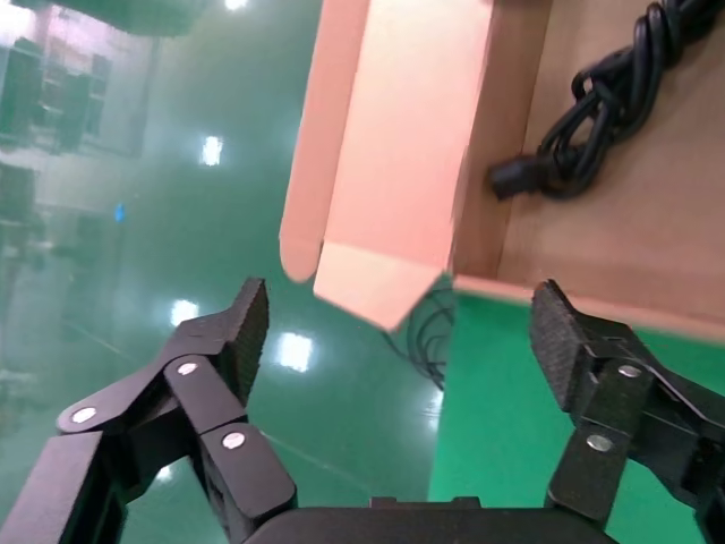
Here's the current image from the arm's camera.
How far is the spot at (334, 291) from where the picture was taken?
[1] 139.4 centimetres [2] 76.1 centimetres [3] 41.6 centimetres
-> [3]
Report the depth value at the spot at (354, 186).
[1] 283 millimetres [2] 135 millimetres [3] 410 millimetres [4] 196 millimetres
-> [3]
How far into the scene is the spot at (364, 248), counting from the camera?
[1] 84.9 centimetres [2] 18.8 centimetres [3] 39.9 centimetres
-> [3]
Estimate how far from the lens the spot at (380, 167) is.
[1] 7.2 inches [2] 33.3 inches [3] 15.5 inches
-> [3]
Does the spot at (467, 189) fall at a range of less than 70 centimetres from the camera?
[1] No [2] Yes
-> [2]
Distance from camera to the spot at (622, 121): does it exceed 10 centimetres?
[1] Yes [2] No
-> [1]
